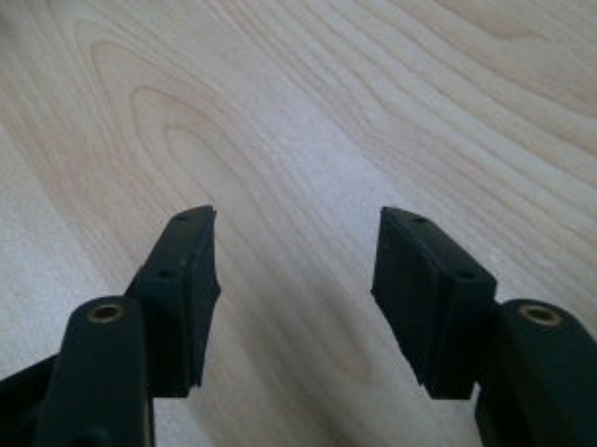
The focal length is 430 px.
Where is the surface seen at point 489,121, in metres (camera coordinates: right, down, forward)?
(0.064, -0.035, 0.151)

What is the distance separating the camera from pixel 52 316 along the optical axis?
0.390ft

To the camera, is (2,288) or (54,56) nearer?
(2,288)

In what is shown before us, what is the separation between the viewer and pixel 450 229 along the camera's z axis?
0.14m

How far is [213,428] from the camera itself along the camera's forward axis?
111 millimetres

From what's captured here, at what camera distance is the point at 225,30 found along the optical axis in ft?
0.53

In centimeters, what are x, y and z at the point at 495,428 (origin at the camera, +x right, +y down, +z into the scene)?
(3.1, 3.2, 7.0)

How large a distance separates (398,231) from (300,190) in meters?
0.05

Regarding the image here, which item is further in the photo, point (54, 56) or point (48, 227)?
point (54, 56)

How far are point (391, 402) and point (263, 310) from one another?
4.2 cm

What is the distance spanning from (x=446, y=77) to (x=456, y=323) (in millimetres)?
109

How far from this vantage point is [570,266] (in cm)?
13.2

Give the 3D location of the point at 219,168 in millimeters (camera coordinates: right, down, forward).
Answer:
(-26, -18, 139)

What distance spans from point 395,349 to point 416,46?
110 millimetres

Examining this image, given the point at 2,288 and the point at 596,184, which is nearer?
the point at 2,288

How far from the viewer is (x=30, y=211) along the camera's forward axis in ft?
0.43

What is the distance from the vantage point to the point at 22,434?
6.0 centimetres

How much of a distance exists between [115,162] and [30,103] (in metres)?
0.04

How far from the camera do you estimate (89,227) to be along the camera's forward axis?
0.13 m

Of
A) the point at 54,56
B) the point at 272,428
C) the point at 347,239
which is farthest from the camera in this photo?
the point at 54,56

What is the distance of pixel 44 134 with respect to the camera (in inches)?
5.58

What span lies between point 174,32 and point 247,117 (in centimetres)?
5.0

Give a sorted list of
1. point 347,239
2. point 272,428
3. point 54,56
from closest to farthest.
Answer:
1. point 272,428
2. point 347,239
3. point 54,56
